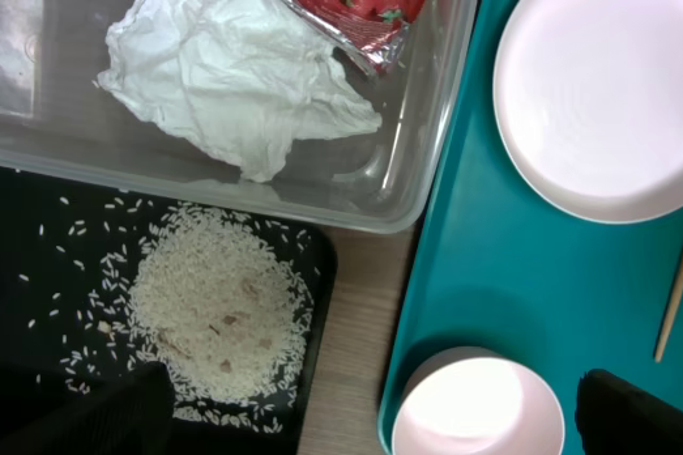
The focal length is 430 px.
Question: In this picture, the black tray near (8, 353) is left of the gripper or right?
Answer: Left

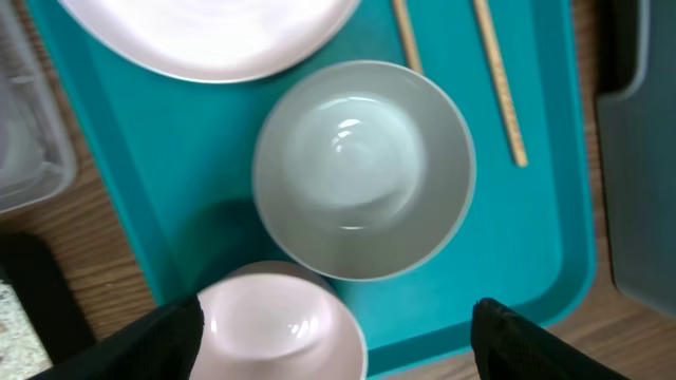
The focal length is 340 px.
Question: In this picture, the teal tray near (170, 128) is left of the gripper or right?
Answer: Left

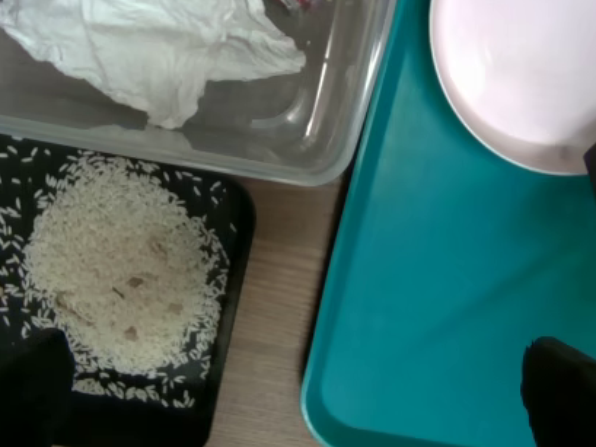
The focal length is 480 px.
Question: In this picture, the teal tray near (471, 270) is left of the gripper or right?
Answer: Right

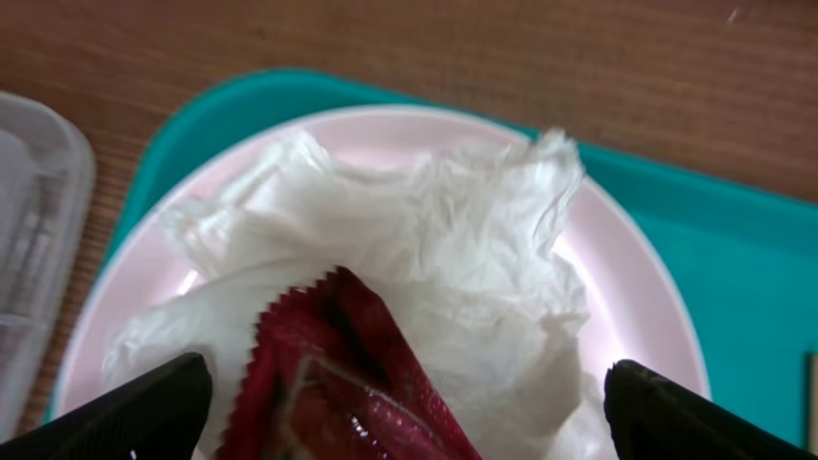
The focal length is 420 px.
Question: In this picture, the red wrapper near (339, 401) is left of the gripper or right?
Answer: Left

